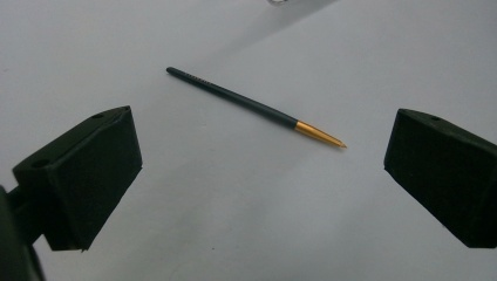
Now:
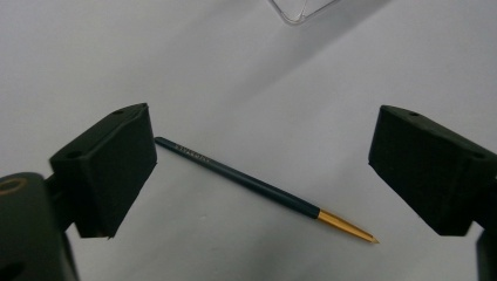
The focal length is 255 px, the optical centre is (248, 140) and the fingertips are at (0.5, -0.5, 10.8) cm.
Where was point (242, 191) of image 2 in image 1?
[236, 108]
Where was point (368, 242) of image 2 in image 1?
[337, 147]
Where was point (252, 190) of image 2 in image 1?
[244, 107]
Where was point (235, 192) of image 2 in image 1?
[230, 109]
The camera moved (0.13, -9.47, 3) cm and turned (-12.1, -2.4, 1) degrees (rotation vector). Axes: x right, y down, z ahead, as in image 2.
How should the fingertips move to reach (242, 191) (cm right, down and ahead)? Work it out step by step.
Same point in image 1: (236, 108)
Lens distortion: small
With the camera's turn undone = (236, 108) rotated by (12.1, 2.4, -1) degrees = (245, 51)
Shift in y = 51 − 191 = -140 px
Pixels from centre = 51 − 140 = -89 px
Depth = (focal length × move down − pixels from centre × move ahead) / shift = (255 × (-9.47) − (-89) × 3) / (-140) = (-2414.85 − (-267)) / (-140) = -2147.85 / (-140) = 15.3 cm
Right of the camera = (x − centre x) × depth / focal length = (242 − 248) × 15.3 / 255 = -0.4 cm
Down from the camera = (y − centre y) × depth / focal length = (191 − 140) × 15.3 / 255 = 3.1 cm
Offset = (right, down, depth) − fingertips = (-0.4, 3.1, 15.3) − (0.5, -0.5, 10.8) = (-0.9, 3.6, 4.5) cm
Between the fingers? no
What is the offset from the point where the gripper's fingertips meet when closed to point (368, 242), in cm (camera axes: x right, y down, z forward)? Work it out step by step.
Same point in image 1: (337, 147)
Lens distortion: small
With the camera's turn undone = (337, 147) rotated by (12.1, 2.4, -1) degrees = (351, 91)
Shift in y = 91 − 242 = -151 px
Pixels from centre = 91 − 140 = -49 px
Depth = (focal length × move down − pixels from centre × move ahead) / shift = (255 × (-9.47) − (-49) × 3) / (-151) = (-2414.85 − (-147)) / (-151) = -2267.85 / (-151) = 15.0 cm
Right of the camera = (x − centre x) × depth / focal length = (368 − 248) × 15.0 / 255 = 7.1 cm
Down from the camera = (y − centre y) × depth / focal length = (242 − 140) × 15.0 / 255 = 6.0 cm
Offset = (right, down, depth) − fingertips = (7.1, 6.0, 15.0) − (0.5, -0.5, 10.8) = (6.6, 6.5, 4.2) cm
Between the fingers? no
